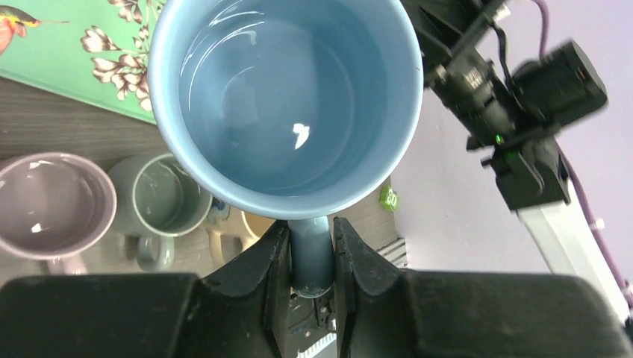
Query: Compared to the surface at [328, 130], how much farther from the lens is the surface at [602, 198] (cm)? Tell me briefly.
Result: Close to 49.7 cm.
